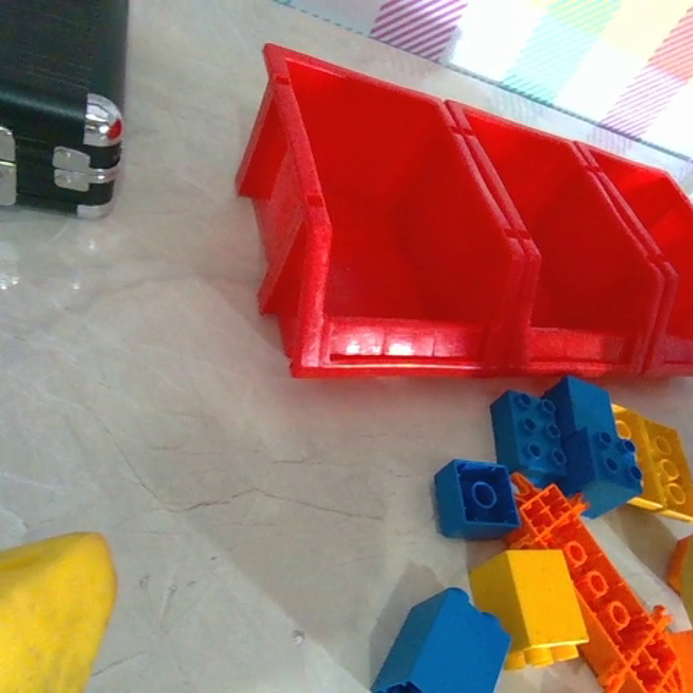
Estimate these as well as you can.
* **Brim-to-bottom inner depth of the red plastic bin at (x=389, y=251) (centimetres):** 7.7 cm
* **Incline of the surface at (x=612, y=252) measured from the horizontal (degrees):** 88 deg
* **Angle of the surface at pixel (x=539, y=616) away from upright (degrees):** 89 deg
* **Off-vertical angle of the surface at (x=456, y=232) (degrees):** 2 deg
